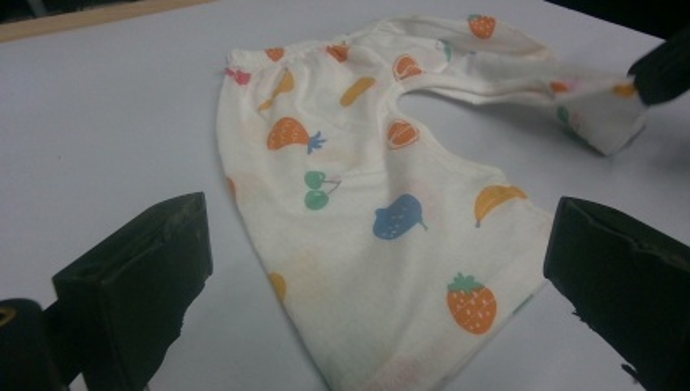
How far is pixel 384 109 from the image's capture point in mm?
271

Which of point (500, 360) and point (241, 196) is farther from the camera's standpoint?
point (241, 196)

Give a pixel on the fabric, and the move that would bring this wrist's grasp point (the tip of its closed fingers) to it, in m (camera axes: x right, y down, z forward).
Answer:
[366,227], offset (0.002, 0.010, 0.081)

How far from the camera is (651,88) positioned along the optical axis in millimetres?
207

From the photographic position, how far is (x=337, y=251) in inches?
7.21

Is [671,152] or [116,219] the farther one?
[671,152]

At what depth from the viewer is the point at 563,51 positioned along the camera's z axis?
383 millimetres

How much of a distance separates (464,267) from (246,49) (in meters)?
0.267

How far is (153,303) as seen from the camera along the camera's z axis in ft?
0.215

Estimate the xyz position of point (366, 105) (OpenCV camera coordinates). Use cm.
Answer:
(1.7, -6.9, 27.0)

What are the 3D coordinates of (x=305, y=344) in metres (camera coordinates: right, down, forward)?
(-0.017, 0.063, 0.150)

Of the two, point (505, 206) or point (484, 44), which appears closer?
point (505, 206)

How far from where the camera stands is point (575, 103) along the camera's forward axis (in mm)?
248

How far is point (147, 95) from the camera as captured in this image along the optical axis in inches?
10.27

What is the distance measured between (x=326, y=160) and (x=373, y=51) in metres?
0.136

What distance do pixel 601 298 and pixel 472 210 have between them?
14.0 cm

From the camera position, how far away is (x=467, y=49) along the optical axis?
1.106 ft

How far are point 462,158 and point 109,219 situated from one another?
0.216 m
